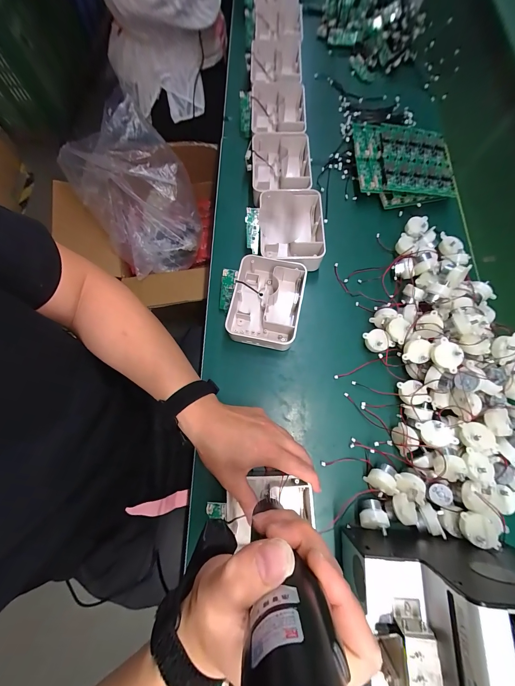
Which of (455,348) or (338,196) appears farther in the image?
(338,196)

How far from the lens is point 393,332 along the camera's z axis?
0.373 m

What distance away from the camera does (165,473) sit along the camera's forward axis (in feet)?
1.524

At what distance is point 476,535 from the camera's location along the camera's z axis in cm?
28.5

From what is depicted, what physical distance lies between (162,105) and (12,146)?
1.068m

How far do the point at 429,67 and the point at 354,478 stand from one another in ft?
2.558

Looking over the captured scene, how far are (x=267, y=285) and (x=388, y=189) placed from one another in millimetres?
263

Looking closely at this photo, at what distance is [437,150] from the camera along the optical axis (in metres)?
0.466

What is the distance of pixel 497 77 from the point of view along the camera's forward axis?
682mm

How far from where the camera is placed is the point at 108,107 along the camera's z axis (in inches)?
27.63

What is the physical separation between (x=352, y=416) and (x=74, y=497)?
335 mm

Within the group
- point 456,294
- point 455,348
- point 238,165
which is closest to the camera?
point 455,348

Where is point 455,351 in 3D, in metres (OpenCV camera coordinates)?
(0.244, 0.010, 0.329)

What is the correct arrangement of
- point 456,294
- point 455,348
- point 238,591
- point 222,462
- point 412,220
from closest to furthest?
point 238,591, point 222,462, point 455,348, point 456,294, point 412,220

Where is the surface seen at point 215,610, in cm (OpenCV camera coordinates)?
(-2.2, 13.8, 13.7)

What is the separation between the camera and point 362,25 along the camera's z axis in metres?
0.543

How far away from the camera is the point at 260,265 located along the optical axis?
41.6 centimetres

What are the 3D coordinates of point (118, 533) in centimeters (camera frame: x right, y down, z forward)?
(-21.6, 29.5, 41.4)

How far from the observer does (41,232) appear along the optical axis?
27.5 centimetres

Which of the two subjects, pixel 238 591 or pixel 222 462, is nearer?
pixel 238 591

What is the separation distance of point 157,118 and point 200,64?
0.183 metres

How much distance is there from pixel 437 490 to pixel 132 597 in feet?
1.629

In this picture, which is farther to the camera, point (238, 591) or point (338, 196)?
point (338, 196)
